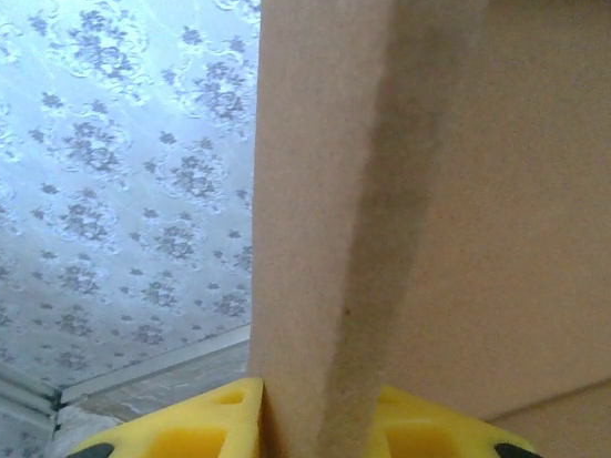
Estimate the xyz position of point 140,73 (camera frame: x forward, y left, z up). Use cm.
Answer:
(31.9, 12.2, 11.5)

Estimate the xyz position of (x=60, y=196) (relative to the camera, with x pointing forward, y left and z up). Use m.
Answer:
(0.380, 0.218, 0.029)

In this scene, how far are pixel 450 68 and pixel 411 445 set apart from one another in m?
0.060

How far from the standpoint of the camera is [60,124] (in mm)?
335

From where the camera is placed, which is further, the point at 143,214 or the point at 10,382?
the point at 10,382

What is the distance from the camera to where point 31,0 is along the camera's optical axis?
27.4 cm

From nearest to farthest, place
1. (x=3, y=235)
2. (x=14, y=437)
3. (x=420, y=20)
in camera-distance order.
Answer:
(x=420, y=20) → (x=3, y=235) → (x=14, y=437)

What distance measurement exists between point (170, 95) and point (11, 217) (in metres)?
0.193

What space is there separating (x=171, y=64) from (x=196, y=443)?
0.305 meters

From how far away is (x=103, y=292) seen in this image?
0.477m

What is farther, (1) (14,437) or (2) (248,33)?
(1) (14,437)

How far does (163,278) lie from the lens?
0.480 meters

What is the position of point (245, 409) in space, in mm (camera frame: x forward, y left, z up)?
(73, 10, -31)

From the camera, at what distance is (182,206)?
1.357 feet

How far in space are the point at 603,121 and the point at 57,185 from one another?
388 millimetres

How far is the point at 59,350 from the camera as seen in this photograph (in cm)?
53.8

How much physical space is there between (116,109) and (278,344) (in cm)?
31.6

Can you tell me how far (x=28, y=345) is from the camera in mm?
520

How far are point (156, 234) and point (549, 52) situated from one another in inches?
14.71

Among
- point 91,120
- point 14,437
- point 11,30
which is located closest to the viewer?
point 11,30

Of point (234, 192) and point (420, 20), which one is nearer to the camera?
point (420, 20)

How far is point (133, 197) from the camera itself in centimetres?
39.6

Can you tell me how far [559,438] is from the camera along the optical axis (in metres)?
0.202
